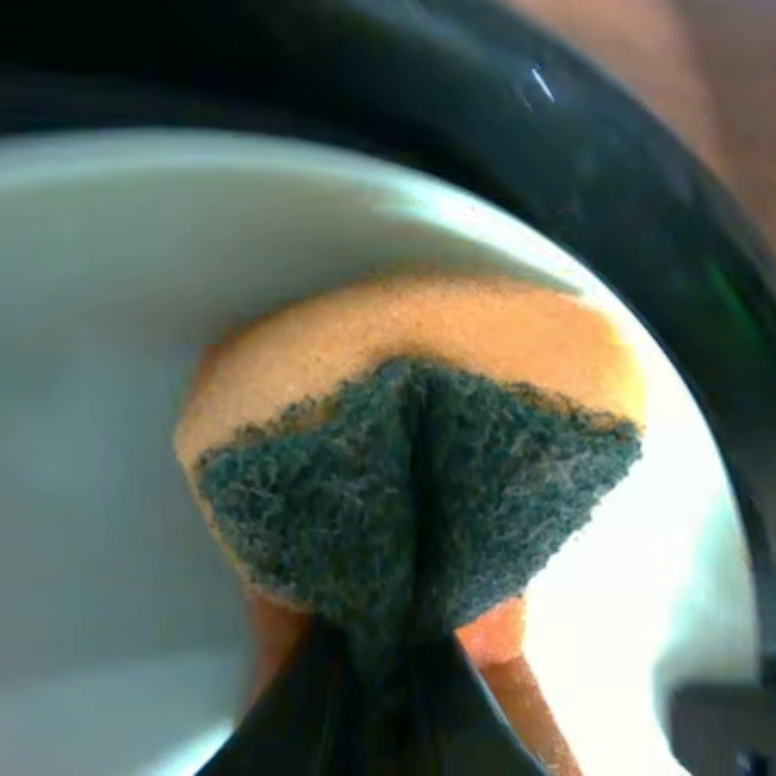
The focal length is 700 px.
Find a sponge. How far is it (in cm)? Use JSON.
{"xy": [406, 438], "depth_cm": 8.7}
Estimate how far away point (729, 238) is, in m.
0.15
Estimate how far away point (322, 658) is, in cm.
7.4
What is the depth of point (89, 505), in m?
0.09
